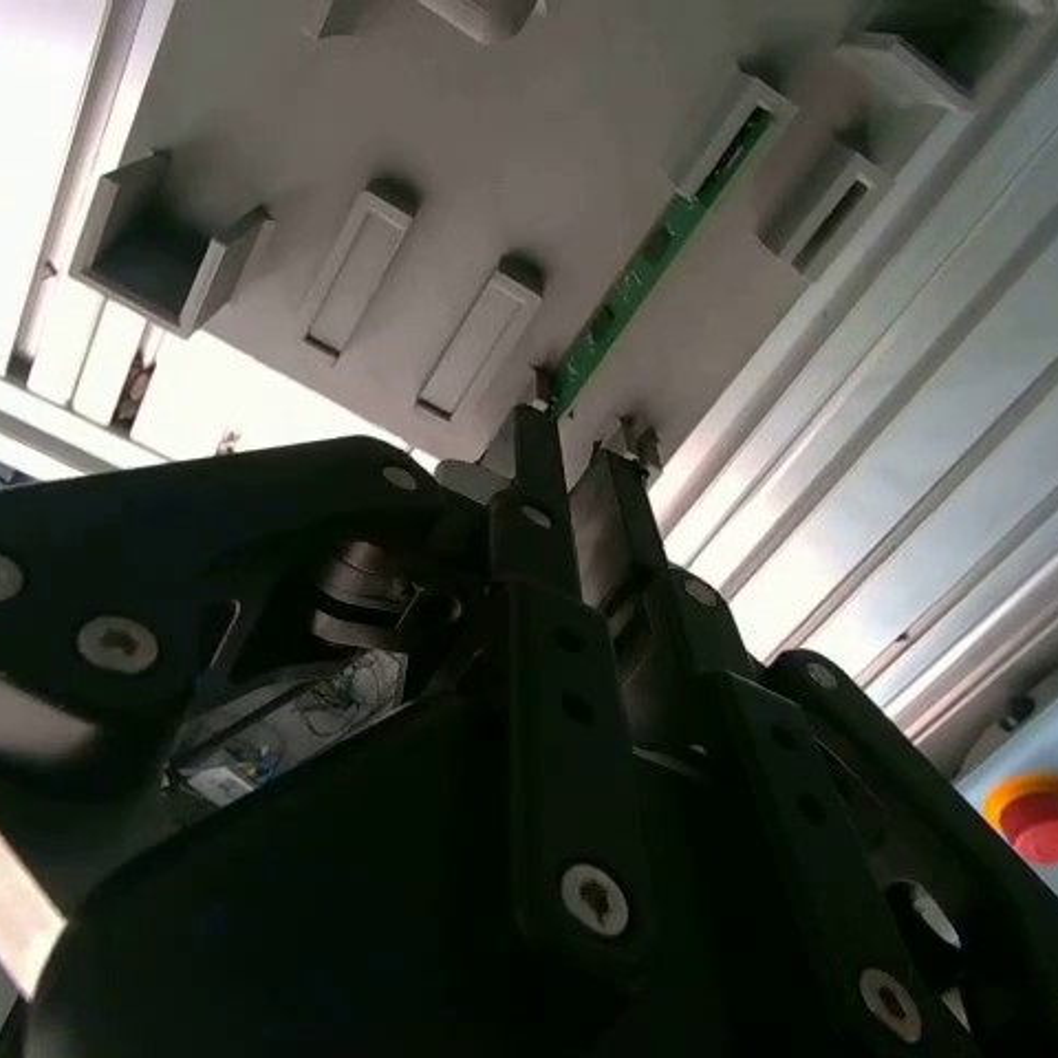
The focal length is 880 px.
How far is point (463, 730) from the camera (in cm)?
8.6
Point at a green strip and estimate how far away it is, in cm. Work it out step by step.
Pixel: (682, 214)
Endpoints: (554, 397), (760, 109)
Span in the image = sqrt((760 - 554)**2 + (397 - 109)**2) = 354 px
Real span ~ 10.4 cm
Depth = focal length * real span / span in the image = 880 * 10.4 / 354 = 25.9 cm
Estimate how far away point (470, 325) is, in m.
0.286
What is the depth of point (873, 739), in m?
0.113
